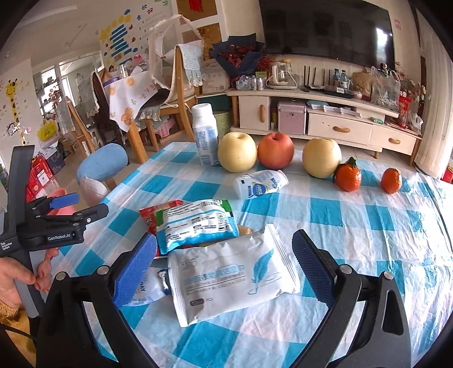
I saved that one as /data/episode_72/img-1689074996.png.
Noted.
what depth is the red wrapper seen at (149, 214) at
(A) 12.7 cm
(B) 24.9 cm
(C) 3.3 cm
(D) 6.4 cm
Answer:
B
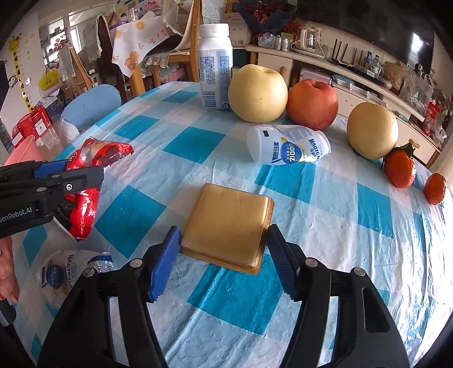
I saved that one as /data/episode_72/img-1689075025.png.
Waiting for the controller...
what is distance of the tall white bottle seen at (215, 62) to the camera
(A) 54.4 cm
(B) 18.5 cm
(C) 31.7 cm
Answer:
B
